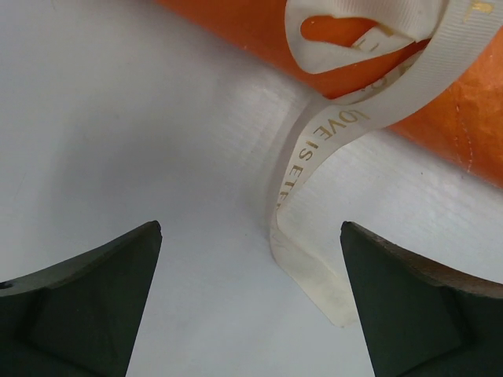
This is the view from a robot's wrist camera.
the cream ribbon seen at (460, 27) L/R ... Right.
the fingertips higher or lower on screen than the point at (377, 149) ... Lower.
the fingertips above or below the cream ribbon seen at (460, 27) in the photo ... Below.
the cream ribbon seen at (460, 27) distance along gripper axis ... 1.6 centimetres.
